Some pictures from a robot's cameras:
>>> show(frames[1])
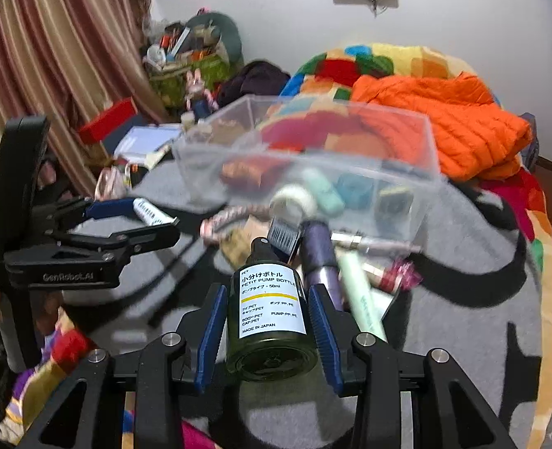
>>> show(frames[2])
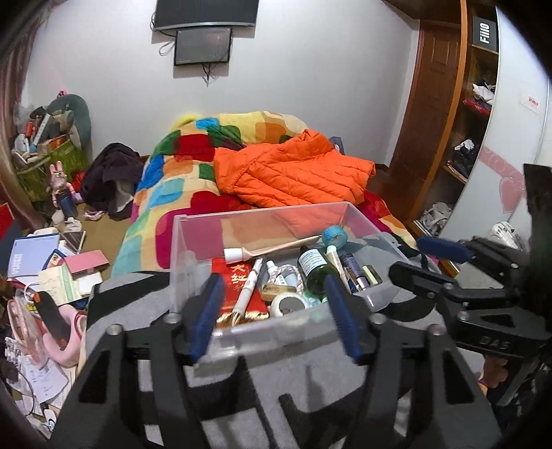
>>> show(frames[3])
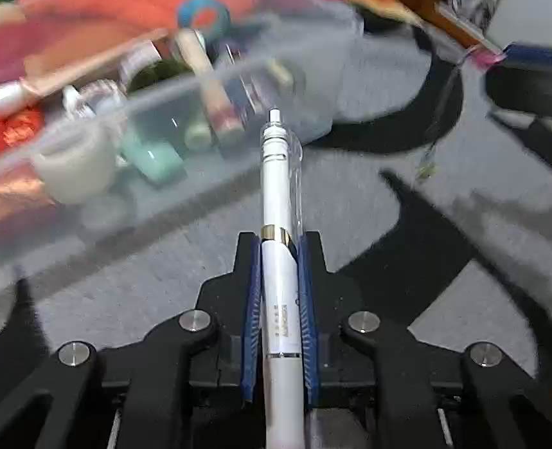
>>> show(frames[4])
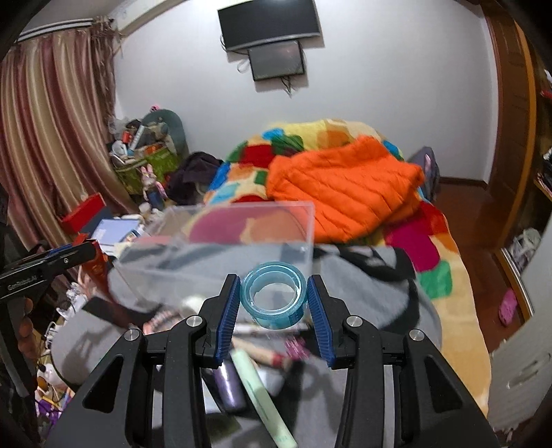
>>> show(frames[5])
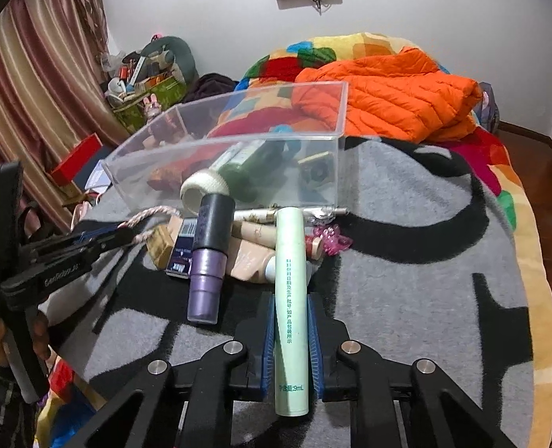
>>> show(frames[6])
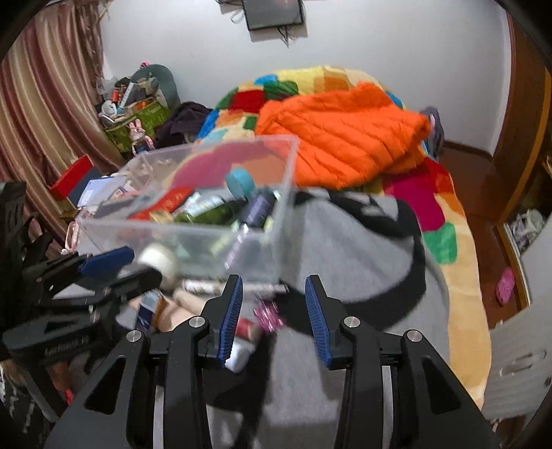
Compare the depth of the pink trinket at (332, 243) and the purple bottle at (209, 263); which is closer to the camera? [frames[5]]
The purple bottle.

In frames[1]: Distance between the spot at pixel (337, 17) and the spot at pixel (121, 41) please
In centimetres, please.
About 154.4 cm, straight-line.

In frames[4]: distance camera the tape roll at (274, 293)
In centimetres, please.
19.4 cm, roughly.

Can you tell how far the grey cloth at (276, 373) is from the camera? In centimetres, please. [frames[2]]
About 17.2 cm.

